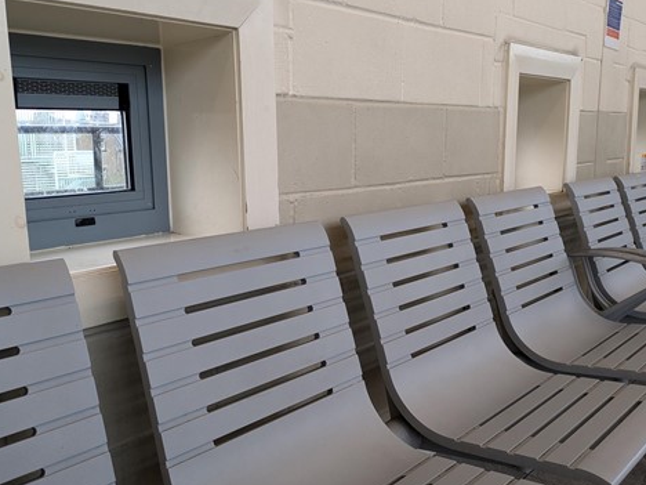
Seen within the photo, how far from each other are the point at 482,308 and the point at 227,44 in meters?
1.16

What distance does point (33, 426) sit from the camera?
0.98m

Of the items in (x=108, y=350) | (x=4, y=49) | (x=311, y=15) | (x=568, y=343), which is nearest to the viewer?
(x=4, y=49)

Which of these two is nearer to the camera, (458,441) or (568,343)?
(458,441)

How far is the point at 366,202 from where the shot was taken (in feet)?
6.49

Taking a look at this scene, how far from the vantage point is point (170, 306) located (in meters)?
1.18

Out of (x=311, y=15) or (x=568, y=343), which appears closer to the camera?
(x=311, y=15)

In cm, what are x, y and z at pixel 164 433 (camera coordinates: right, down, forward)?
(-31, 37, 113)

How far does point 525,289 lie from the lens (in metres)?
2.20

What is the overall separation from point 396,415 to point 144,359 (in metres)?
0.76

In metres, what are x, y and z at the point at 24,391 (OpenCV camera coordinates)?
(-0.53, 0.27, 1.03)

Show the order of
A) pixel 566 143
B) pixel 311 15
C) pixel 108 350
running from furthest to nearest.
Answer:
1. pixel 566 143
2. pixel 311 15
3. pixel 108 350

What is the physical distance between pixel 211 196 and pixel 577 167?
2.43 metres

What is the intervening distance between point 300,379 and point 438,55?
4.49 ft

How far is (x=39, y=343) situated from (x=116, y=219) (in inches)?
24.9

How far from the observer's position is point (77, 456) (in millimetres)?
1024

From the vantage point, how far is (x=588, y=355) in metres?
2.04

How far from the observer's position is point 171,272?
1.19 m

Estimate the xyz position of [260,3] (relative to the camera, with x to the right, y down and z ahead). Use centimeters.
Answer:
(-17, -63, 152)

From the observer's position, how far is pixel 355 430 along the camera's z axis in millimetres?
1459

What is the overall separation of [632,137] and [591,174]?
2.27 ft

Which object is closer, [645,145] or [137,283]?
[137,283]

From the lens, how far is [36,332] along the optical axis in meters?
1.01
